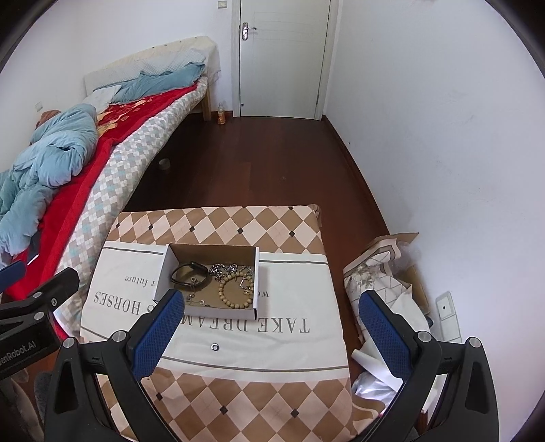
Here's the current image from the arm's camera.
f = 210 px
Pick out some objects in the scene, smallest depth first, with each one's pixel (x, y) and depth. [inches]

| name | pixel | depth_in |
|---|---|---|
| bed | [283, 374] | 12.0 |
| black wristband | [202, 269] | 15.6 |
| wooden bead bracelet | [249, 290] | 15.9 |
| blue pillow | [145, 85] | 49.4 |
| orange plastic bottle | [221, 120] | 72.8 |

